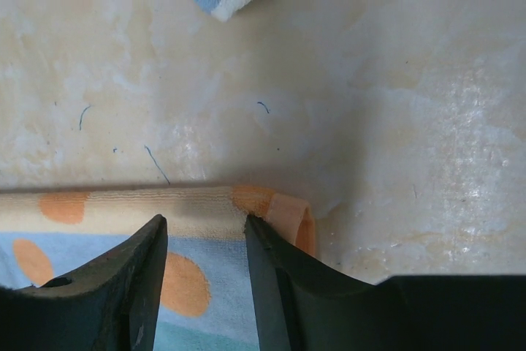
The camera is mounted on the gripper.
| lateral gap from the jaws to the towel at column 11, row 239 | left 157 mm |
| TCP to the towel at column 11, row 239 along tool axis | 41 mm |
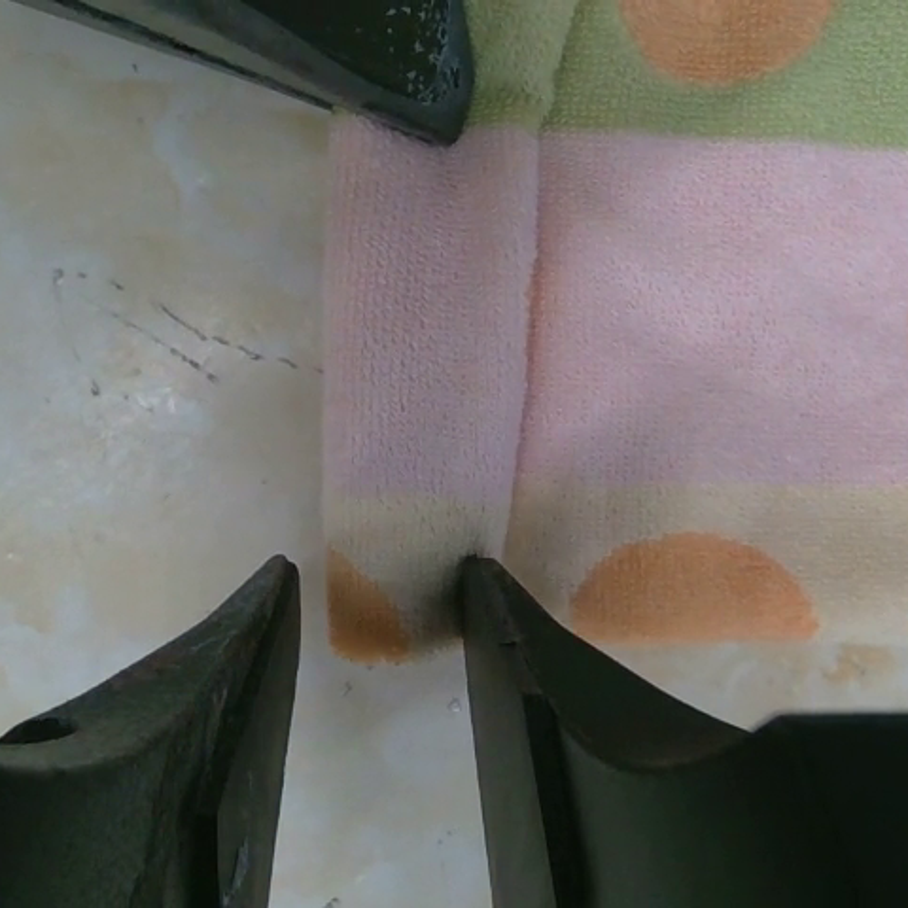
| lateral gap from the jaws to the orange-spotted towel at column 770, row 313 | right 72 mm |
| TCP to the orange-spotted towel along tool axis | 39 mm |
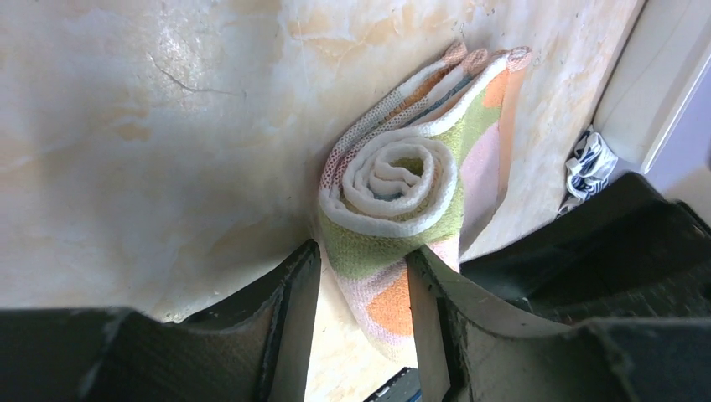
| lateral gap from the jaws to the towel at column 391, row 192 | right 11 mm |
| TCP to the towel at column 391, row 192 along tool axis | 6 mm |
